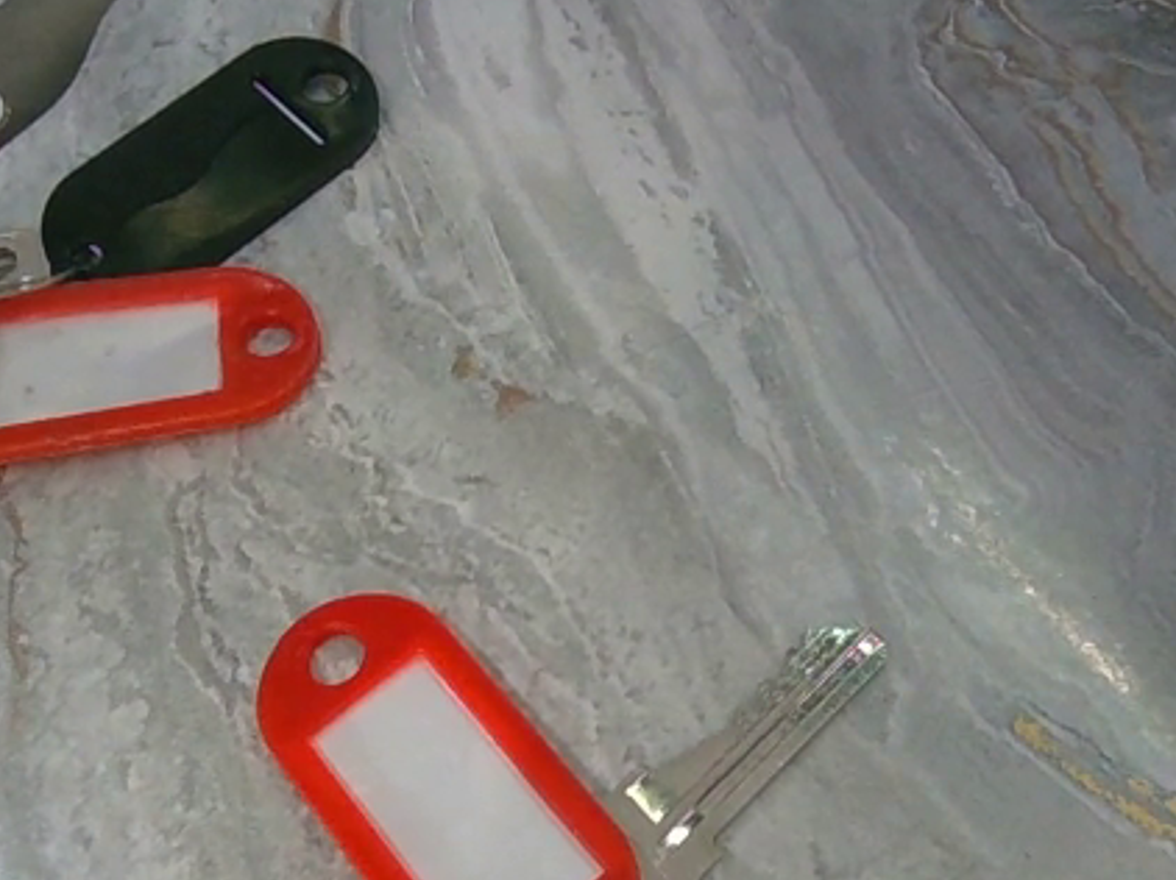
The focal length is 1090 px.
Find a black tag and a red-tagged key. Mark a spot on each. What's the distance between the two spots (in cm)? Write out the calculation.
Black tag: at (263, 135), depth ≈ 14.3 cm
Red-tagged key: at (87, 366), depth ≈ 13.0 cm
Difference in the image plane ≈ 3.8 cm
Depth difference = 14.3 - 13.0 = 1.3 cm
Total distance = sqrt(difference in the image plane^2 + depth difference^2) = sqrt(3.8^2 + 1.3^2) = 4.0 cm
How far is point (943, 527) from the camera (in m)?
0.12
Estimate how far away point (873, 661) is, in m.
0.11
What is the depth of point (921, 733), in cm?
11.0
